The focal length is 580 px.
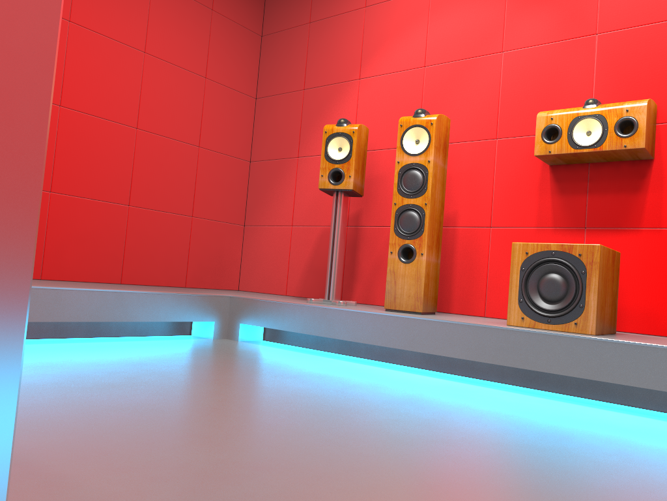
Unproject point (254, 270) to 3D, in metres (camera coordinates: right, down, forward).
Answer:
(-0.60, 0.15, 4.35)

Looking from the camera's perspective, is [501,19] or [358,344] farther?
[501,19]

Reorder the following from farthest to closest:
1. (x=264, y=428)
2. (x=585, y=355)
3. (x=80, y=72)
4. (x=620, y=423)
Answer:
(x=80, y=72)
(x=585, y=355)
(x=620, y=423)
(x=264, y=428)

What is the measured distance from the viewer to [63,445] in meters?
1.17

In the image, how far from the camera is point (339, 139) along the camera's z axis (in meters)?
3.25

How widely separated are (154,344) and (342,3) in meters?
2.69

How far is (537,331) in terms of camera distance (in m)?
2.22

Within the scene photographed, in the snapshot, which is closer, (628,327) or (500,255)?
(628,327)

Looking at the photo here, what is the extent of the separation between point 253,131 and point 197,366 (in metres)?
2.63

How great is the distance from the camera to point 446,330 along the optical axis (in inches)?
97.0

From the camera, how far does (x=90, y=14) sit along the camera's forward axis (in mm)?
3447

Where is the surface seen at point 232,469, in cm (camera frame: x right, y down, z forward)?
(-19, 42, 111)

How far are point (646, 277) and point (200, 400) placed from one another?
7.07 feet

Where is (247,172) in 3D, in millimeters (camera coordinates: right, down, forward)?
(-663, -603, 4473)

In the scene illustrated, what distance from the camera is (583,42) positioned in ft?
9.85

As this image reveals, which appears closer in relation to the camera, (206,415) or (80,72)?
(206,415)

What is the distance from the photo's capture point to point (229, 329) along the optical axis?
3.30 meters

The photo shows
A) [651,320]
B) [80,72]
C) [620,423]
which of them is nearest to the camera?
[620,423]

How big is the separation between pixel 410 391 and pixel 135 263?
229 cm

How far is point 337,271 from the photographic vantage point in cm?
325

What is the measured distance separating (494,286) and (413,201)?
706 mm

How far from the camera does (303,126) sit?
4173 mm

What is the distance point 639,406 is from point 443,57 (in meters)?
2.26
